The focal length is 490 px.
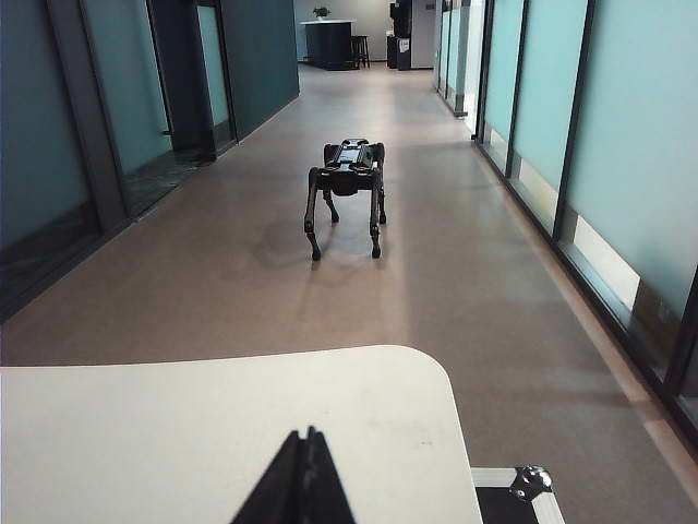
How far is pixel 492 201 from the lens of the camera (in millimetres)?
2763

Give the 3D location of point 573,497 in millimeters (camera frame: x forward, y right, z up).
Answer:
(1073, 469, -509)

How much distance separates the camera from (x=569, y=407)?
132.3cm

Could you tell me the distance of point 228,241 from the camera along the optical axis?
93.04 inches

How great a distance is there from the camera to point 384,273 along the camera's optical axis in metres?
2.031

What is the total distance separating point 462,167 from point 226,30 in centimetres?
212.0

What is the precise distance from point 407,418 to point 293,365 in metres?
0.106

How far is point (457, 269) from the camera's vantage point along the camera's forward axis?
205.5 centimetres

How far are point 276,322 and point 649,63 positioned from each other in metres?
1.399

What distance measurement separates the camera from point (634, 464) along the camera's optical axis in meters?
1.151

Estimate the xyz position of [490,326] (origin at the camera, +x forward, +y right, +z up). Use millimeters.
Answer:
(1668, 454, -223)

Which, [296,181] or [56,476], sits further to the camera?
[296,181]

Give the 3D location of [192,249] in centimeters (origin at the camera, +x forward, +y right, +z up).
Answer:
(229.6, -75.2, 5.1)

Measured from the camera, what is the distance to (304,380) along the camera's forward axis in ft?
1.260

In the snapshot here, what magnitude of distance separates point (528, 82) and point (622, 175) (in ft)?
3.882

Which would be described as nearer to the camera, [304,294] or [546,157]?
[304,294]

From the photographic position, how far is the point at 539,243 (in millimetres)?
2250

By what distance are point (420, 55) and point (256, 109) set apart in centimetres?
339.6

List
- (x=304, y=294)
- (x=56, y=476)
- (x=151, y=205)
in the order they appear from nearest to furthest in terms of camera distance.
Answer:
1. (x=56, y=476)
2. (x=304, y=294)
3. (x=151, y=205)

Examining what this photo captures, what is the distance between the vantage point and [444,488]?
0.291m

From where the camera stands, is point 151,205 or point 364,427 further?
point 151,205

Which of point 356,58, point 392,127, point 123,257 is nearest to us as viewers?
point 123,257

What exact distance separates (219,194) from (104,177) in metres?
0.723
